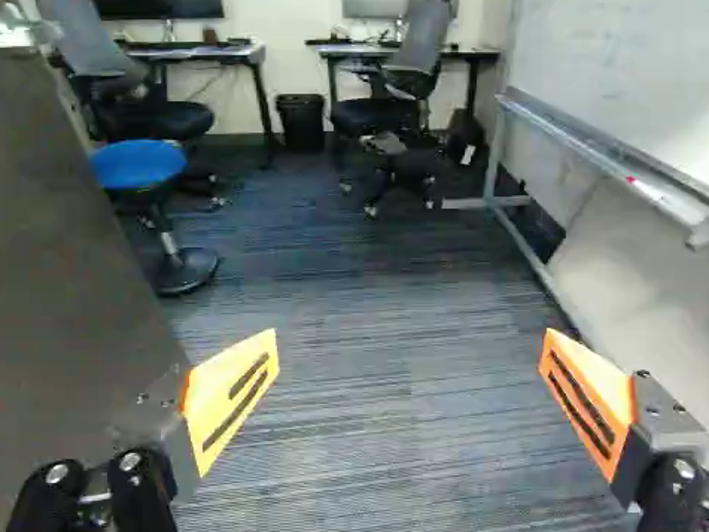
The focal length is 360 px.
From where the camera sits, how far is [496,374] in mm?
1160

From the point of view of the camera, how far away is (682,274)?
0.863 m

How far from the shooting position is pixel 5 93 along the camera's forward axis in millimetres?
542

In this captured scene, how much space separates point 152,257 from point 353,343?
112.1 cm

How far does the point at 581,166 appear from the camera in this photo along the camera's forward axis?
1.490 m

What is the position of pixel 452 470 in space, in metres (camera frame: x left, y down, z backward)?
(-0.264, 0.551, -0.937)

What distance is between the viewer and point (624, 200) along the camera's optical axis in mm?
1088

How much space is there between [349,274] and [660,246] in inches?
46.07

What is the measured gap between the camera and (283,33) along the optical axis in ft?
8.755

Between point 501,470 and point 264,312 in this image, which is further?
point 264,312

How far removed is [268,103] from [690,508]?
3.313 m

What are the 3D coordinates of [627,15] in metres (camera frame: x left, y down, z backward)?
(-0.731, -0.675, -0.839)

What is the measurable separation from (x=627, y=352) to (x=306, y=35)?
2863 millimetres

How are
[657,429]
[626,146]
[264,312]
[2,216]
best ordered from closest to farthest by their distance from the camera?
1. [657,429]
2. [2,216]
3. [626,146]
4. [264,312]

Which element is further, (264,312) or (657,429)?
(264,312)

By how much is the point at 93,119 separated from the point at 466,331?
1977mm

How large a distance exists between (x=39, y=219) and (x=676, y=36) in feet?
4.261

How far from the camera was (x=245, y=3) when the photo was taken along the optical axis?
2.558 m

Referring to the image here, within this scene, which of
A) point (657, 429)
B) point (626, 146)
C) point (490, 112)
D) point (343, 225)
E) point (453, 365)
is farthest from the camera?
point (490, 112)

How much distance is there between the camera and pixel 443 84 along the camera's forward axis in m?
2.831

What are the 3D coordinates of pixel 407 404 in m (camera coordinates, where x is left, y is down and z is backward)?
(-0.168, 0.434, -1.106)

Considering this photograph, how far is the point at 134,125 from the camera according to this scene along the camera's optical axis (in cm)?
186.7

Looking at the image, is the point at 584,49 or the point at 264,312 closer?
the point at 584,49
